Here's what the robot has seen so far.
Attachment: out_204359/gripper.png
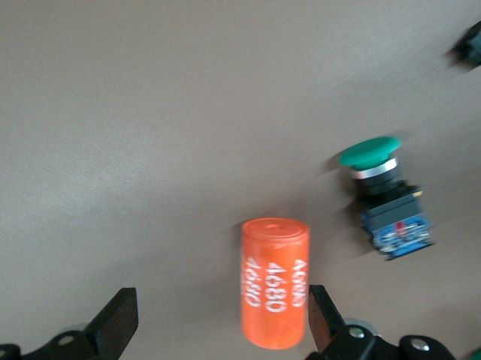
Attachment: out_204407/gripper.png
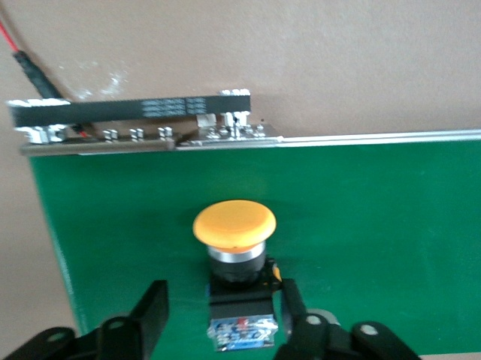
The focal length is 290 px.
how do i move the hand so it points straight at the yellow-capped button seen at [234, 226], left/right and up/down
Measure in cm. 0.6 cm right and 4.3 cm up, roughly.
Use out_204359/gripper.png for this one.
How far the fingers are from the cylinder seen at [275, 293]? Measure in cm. Distance is 4.2 cm.
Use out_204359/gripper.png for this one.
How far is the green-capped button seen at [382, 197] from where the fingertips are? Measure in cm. It's 12.2 cm.
